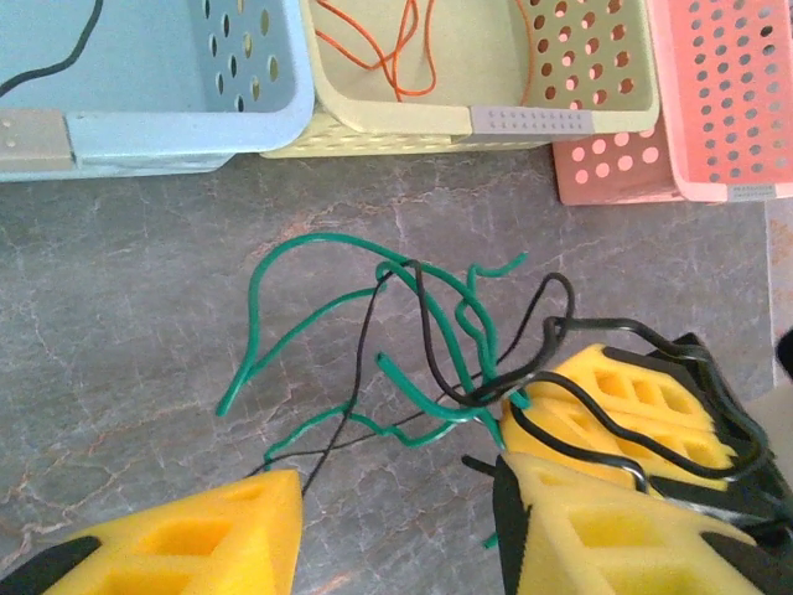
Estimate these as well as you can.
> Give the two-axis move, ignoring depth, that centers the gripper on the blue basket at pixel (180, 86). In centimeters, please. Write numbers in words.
left nine centimetres; up six centimetres
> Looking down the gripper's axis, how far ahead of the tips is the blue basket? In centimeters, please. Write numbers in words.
fifteen centimetres
